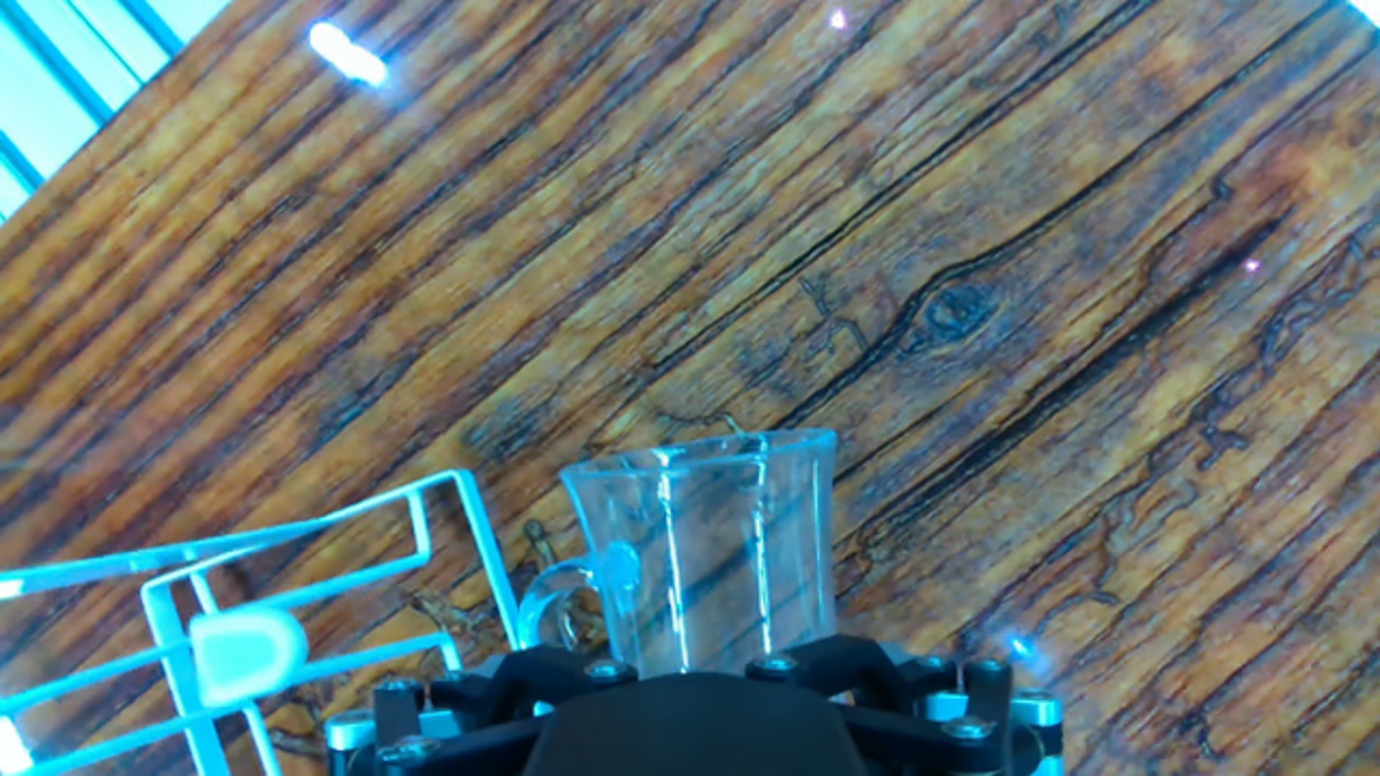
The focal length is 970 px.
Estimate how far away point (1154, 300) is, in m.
0.352
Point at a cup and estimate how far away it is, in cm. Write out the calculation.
Pixel: (706, 567)
Edges: (566, 560), (829, 547)
Size in pixels = √((829 − 566)² + (560 − 547)²) = 263 px
Actual size ≈ 9.5 cm
Depth = focal length × actual size ÷ size in pixels = 970 × 9.5 ÷ 263 = 35.0 cm
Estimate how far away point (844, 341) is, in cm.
36.2
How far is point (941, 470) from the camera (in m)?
0.357
